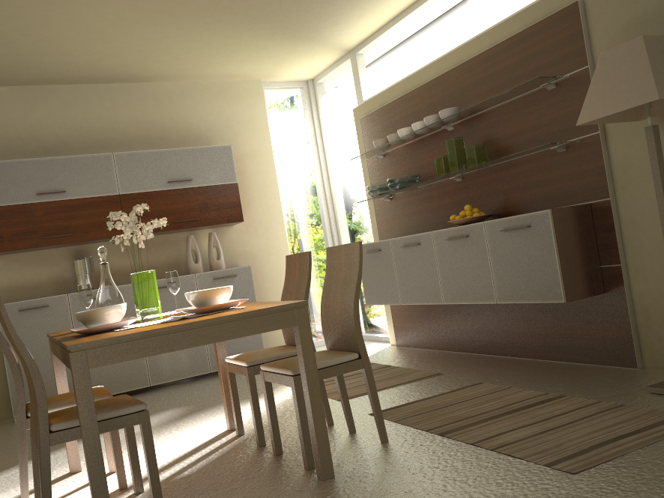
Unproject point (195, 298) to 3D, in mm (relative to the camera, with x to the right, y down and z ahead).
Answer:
(-638, 231, 3094)

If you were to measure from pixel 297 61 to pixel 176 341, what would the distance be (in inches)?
187

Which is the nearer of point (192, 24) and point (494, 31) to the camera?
point (494, 31)

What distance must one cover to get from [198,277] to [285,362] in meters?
3.32

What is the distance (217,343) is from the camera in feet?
13.4

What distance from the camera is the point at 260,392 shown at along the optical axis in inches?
206

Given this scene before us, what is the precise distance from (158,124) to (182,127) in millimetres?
243

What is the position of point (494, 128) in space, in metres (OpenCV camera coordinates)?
(1.17, -0.87, 4.83)

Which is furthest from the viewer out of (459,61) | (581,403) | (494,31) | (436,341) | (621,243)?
(436,341)

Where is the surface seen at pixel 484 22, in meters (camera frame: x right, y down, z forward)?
(1.14, -1.70, 5.00)

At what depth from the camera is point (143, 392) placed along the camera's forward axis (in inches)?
243

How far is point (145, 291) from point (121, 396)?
1.81 feet

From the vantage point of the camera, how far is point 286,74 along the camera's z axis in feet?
23.7

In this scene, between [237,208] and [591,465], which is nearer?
[591,465]

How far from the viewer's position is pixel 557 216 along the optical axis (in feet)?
13.2

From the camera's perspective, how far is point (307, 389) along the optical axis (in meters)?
2.89

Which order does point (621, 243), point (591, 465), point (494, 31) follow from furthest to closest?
point (494, 31)
point (621, 243)
point (591, 465)

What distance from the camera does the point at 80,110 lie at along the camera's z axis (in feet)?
21.0

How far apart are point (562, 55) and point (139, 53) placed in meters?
3.58

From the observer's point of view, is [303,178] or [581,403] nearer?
[581,403]

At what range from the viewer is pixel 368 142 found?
253 inches

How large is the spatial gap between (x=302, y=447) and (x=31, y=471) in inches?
72.7

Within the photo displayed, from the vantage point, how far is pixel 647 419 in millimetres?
3015
